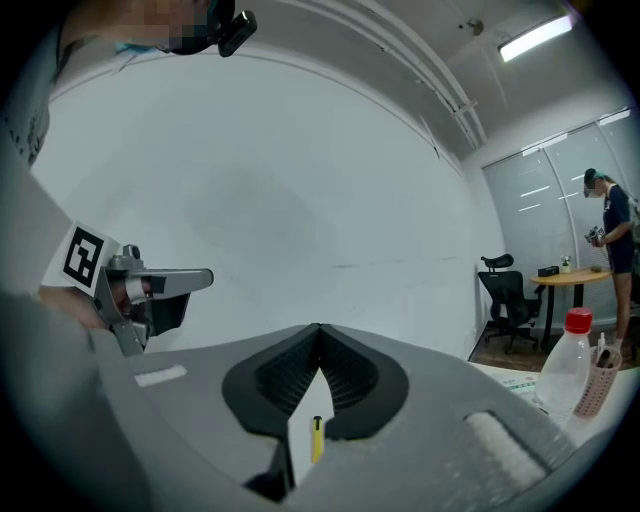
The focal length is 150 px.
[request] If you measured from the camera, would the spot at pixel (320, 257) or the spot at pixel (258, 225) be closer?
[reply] spot at pixel (258, 225)
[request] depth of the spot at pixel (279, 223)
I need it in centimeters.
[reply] 38.0
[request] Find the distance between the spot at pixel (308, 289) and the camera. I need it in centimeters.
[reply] 38.9
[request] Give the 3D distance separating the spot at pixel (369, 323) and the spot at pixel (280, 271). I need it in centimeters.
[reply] 33.3
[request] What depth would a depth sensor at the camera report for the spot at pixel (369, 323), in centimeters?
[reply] 46.0
